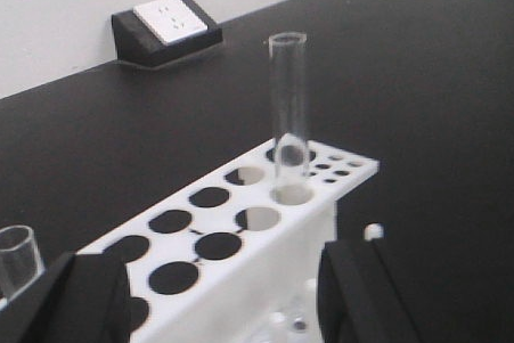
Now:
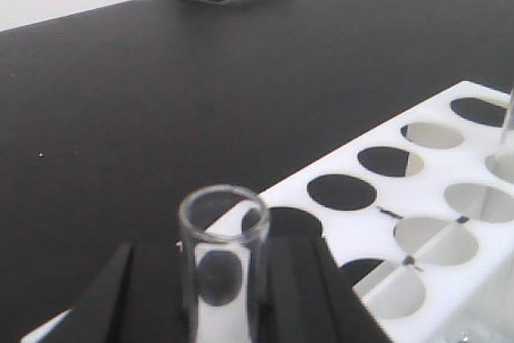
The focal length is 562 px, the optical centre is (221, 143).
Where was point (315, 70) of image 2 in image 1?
[224, 122]
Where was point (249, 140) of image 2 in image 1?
[161, 187]
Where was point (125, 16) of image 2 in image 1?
[71, 88]
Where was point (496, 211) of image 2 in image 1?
[267, 223]
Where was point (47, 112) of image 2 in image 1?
out of view
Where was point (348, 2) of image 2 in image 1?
[262, 59]
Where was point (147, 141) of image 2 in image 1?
[80, 196]
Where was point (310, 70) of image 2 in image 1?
[220, 123]
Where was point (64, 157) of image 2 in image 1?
[11, 216]
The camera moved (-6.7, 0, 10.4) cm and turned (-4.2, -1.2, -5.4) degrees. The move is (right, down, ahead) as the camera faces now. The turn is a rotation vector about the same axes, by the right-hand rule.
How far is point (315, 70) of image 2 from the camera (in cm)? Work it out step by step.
Match in image 1: (224, 122)
Lens distortion: small
Without the rotation = (224, 122) rotated by (4.2, 1.2, 5.4) degrees = (240, 82)
Disparity in x = 240 - 315 = -75 px
Pixels from centre = 240 - 221 = 19 px
Depth = (focal length * move right - pixels from centre * move ahead) / disparity = (562 * (-6.7) - 19 * 10.4) / (-75) = (-3765.4 - 197.6) / (-75) = -3963 / (-75) = 52.8 cm
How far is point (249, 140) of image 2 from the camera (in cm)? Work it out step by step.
Match in image 1: (161, 187)
Lens distortion: small
Without the rotation = (161, 187) rotated by (4.2, 1.2, 5.4) degrees = (171, 140)
Disparity in x = 171 - 249 = -78 px
Pixels from centre = 171 - 221 = -50 px
Depth = (focal length * move right - pixels from centre * move ahead) / disparity = (562 * (-6.7) - (-50) * 10.4) / (-78) = (-3765.4 - (-520)) / (-78) = -3245.4 / (-78) = 41.6 cm
